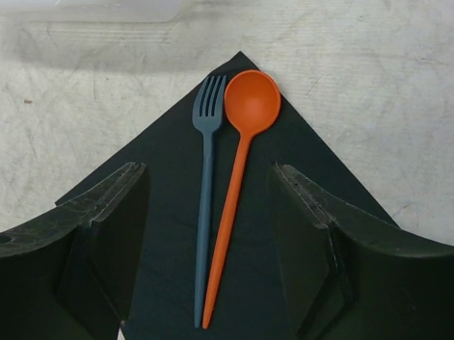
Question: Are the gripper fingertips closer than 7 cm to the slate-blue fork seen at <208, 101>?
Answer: No.

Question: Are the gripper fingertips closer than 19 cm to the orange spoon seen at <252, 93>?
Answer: Yes.

